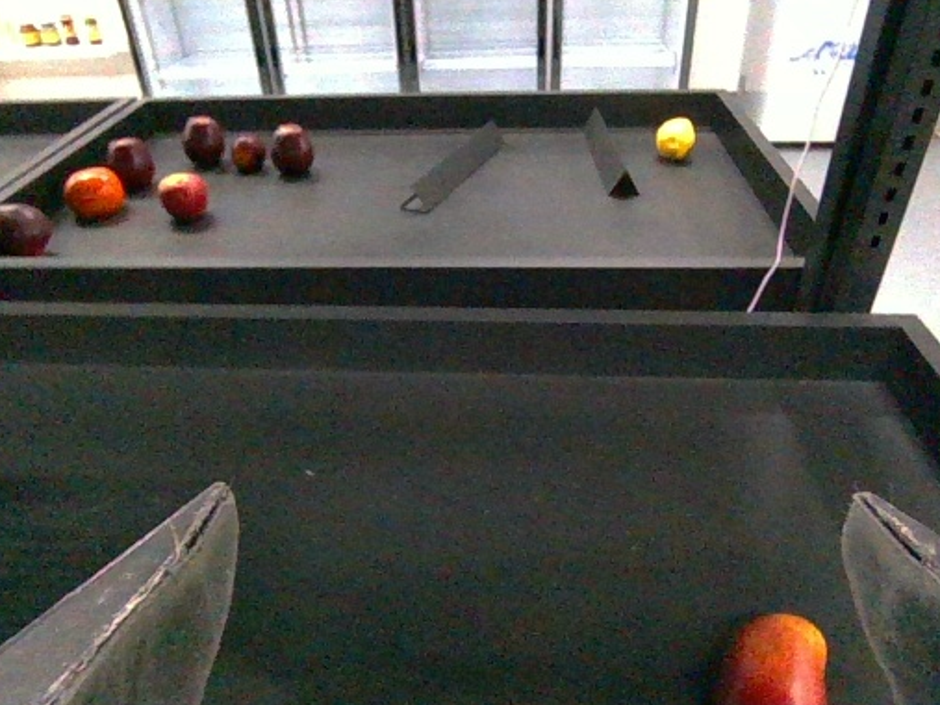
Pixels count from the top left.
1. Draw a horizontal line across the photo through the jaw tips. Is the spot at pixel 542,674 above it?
no
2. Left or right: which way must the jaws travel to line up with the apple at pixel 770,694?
right
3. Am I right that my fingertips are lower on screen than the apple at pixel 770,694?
no
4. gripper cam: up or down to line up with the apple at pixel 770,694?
down
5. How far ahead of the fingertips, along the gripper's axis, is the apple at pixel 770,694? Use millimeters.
199
